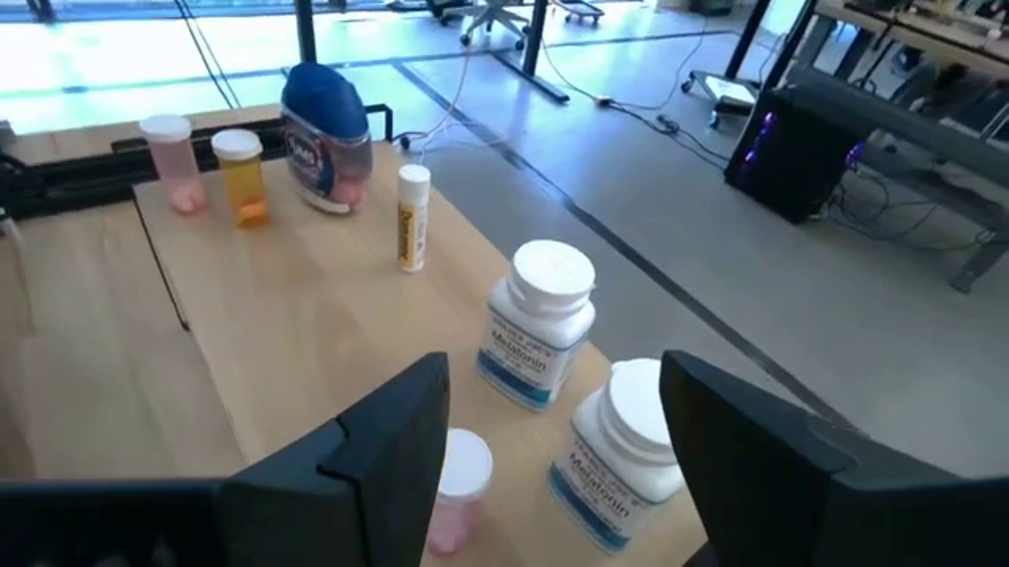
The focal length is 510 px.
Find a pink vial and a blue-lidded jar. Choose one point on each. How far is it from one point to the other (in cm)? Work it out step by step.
Pink vial: pixel (166, 128), depth ≈ 31.0 cm
Blue-lidded jar: pixel (327, 136), depth ≈ 32.0 cm
Gap across the image ≈ 9.6 cm
Depth gap = 32.0 − 31.0 = 1.0 cm
Distance = √(gap across the image² + depth gap²) = √(9.6² + 1.0²) = 9.7 cm
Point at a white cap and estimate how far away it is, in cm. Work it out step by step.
Pixel: (467, 466)
Edge pixels: (461, 502), (473, 434)
Span in the image = √((473 − 461)² + (502 − 434)²) = 69 px
Physical span ≈ 2.4 cm
Distance = focal length × physical span ÷ span in the image = 510 × 2.4 ÷ 69 = 17.7 cm
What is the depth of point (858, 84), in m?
2.575
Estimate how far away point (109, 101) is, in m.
2.295
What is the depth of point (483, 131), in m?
2.623
